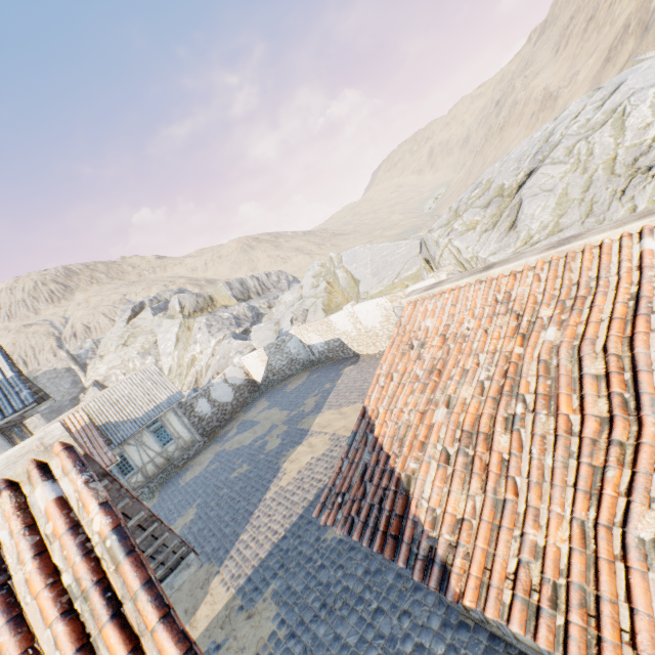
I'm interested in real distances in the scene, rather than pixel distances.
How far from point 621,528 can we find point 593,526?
0.17 meters

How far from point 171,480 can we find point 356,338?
13641 millimetres

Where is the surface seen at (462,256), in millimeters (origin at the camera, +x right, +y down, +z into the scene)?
(5522, -2918, 13438)

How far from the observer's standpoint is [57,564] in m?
2.04

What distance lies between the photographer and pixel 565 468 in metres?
2.80

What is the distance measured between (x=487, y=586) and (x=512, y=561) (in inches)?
11.4

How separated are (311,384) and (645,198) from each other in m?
16.7

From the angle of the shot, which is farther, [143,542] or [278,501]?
[278,501]

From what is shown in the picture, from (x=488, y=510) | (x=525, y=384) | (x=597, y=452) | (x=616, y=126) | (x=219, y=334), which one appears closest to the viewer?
(x=597, y=452)

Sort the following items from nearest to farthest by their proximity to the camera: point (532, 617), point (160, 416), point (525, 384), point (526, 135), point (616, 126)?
point (532, 617)
point (525, 384)
point (616, 126)
point (160, 416)
point (526, 135)

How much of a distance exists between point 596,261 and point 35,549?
5.83m

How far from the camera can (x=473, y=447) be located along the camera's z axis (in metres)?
3.59

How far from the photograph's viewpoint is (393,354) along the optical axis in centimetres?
579

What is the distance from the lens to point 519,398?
3.47 m

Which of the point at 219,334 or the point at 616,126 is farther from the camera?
the point at 219,334

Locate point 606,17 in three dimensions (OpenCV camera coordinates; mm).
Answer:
(44840, -49777, 52656)

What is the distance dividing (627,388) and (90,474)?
4.42 m

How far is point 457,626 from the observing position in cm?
528

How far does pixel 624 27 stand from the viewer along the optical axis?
42.8 metres

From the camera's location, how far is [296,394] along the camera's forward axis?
20422mm

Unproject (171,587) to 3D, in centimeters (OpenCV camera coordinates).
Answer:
(-243, 406, 510)

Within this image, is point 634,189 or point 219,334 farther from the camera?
point 219,334

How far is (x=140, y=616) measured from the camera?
187 cm
